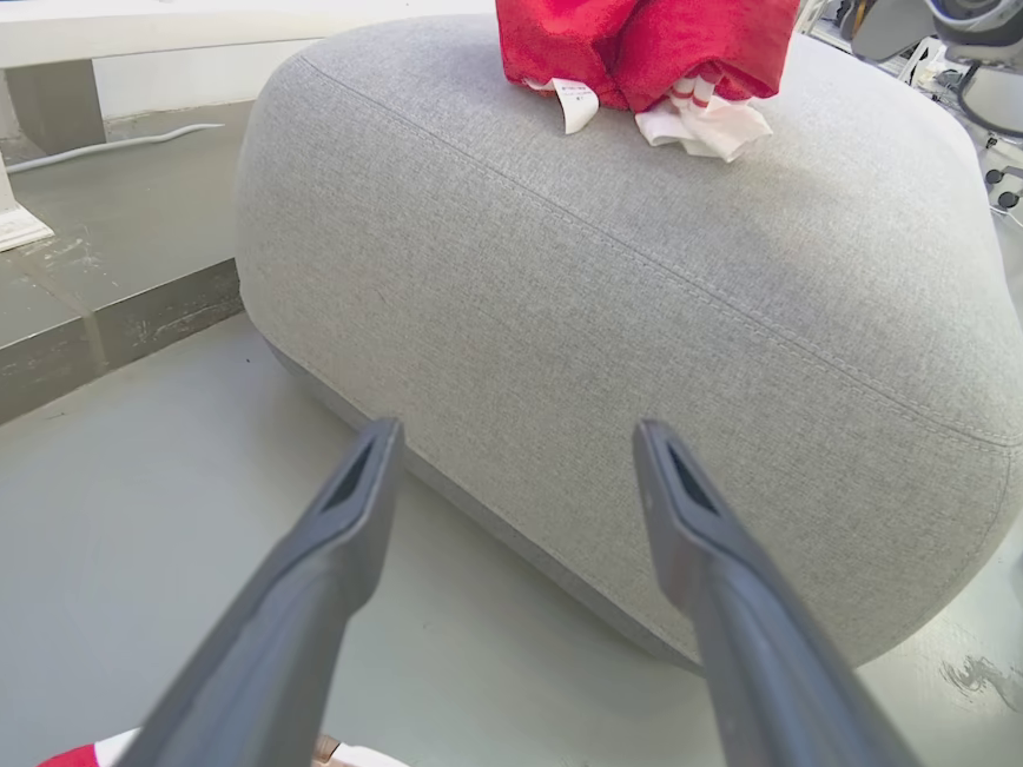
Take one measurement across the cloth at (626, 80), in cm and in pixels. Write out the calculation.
Actual size: about 15.2 cm
Edge pixels: (510, 80), (779, 80)
Size in pixels = 779 - 510 = 269 px
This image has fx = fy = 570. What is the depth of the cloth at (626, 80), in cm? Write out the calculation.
Distance from the camera = focal length * actual size / size in pixels = 570 * 15.2 / 269 = 32.2 cm
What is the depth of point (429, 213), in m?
0.337
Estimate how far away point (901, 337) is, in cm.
28.7
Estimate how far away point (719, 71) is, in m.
0.314
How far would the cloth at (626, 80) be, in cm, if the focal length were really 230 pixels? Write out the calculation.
Distance from the camera = focal length * actual size / size in pixels = 230 * 15.2 / 269 = 13.0 cm
